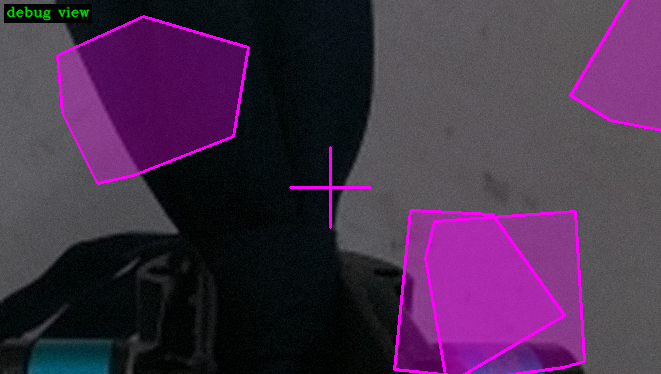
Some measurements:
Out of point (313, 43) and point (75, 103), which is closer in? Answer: Point (313, 43)
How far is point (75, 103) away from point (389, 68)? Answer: About 9.2 centimetres
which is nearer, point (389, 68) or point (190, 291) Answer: Point (190, 291)
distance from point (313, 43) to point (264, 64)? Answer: About 0.6 centimetres
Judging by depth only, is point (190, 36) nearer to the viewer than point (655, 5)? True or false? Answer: True
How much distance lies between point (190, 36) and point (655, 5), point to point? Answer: About 23.0 centimetres
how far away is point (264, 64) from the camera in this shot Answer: About 8.5 centimetres
